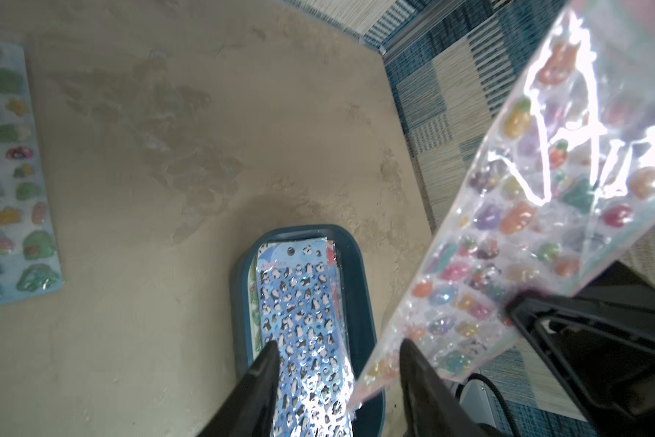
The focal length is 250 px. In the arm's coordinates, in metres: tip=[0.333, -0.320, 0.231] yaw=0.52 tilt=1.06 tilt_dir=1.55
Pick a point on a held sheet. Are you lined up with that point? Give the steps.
Held sheet: pixel (535, 225)
Where the gripper would land if lowered vertically: (193, 328)
Error right in the picture: about 0.058 m
Error up in the picture: about 0.045 m
Picture right, in the arm's axes = (cos(yaw), sin(yaw)) = (cos(0.52), sin(0.52)) = (0.868, 0.497)
Picture up, in the arm's axes = (-sin(yaw), cos(yaw)) = (-0.497, 0.868)
Move = error right * picture right + error up * picture up = 0.058 * (0.868, 0.497) + 0.045 * (-0.497, 0.868) = (0.028, 0.068) m
Goal = tip + move = (0.333, -0.320) + (0.028, 0.068) = (0.361, -0.252) m
Length of the move = sqrt(0.028^2 + 0.068^2) = 0.074 m
Lined up (within 0.02 m)? 0.074 >= 0.02, so no
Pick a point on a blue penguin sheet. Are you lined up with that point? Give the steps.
Blue penguin sheet: pixel (302, 301)
Where the gripper would land if lowered vertically: (193, 328)
Error right in the picture: about 0.097 m
Error up in the picture: about 0.025 m
Picture right, in the arm's axes = (cos(yaw), sin(yaw)) = (cos(0.52), sin(0.52)) = (0.868, 0.497)
Picture up, in the arm's axes = (-sin(yaw), cos(yaw)) = (-0.497, 0.868)
Move = error right * picture right + error up * picture up = 0.097 * (0.868, 0.497) + 0.025 * (-0.497, 0.868) = (0.072, 0.070) m
Goal = tip + move = (0.333, -0.320) + (0.072, 0.070) = (0.405, -0.250) m
Length of the move = sqrt(0.072^2 + 0.070^2) = 0.100 m
Lined up (within 0.02 m)? 0.100 >= 0.02, so no
